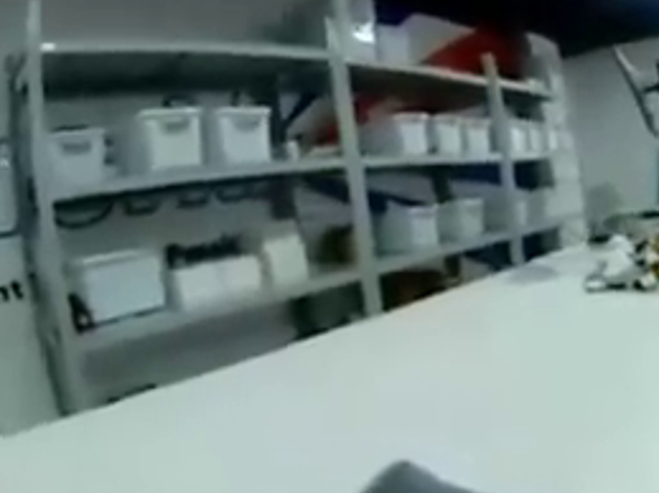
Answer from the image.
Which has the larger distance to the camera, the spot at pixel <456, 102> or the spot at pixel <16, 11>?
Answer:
The spot at pixel <456, 102>
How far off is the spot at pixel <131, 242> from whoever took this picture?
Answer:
Approx. 8.4 feet
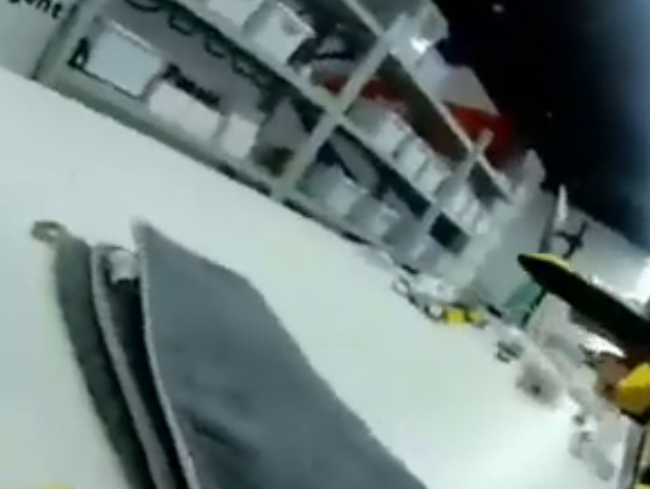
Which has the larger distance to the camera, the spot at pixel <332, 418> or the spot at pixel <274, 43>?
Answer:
The spot at pixel <274, 43>
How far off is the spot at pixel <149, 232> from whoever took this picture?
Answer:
Approx. 1.2 feet
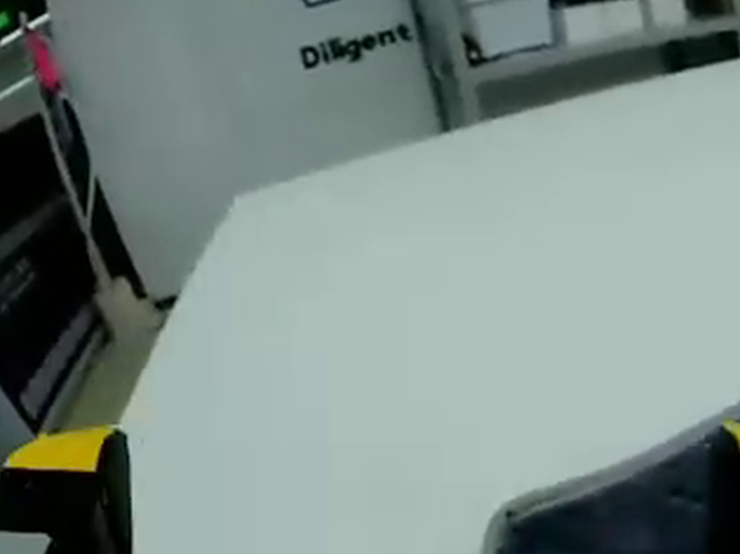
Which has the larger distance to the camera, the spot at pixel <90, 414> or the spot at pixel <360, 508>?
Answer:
The spot at pixel <90, 414>
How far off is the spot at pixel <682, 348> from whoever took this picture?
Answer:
Approx. 0.7 feet
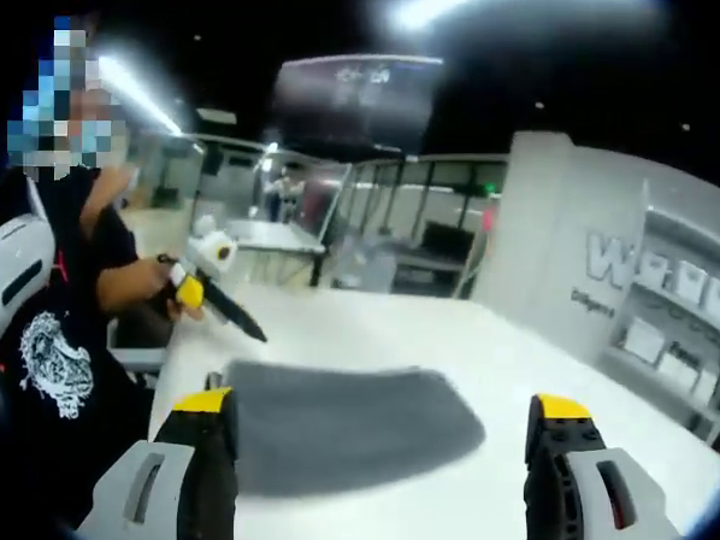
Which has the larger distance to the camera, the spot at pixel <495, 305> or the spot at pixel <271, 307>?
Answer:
The spot at pixel <495, 305>
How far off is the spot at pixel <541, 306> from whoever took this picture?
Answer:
Approx. 7.0 feet
